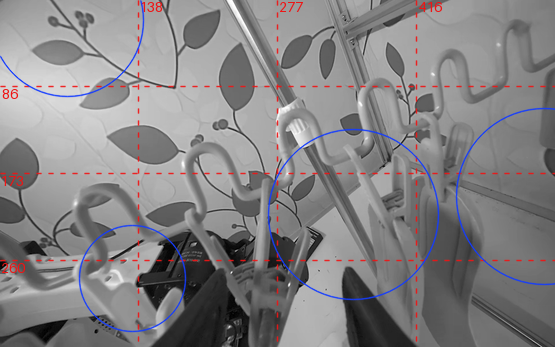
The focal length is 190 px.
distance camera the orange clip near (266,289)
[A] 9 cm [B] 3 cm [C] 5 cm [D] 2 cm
[A]

